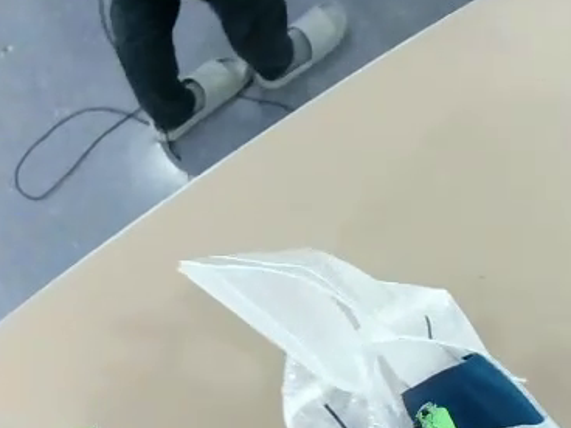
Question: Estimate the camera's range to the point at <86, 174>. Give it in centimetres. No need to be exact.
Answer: Close to 142 centimetres.

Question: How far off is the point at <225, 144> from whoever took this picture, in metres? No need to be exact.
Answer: Roughly 1.43 metres from the viewpoint.

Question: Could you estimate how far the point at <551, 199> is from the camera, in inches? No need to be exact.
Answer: About 18 inches from the camera.

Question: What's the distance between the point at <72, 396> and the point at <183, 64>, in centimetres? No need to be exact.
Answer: Straight line: 123 centimetres.

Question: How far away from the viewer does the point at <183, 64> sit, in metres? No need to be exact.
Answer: It's roughly 1.50 metres from the lens.

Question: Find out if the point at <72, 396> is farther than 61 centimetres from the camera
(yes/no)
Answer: No.

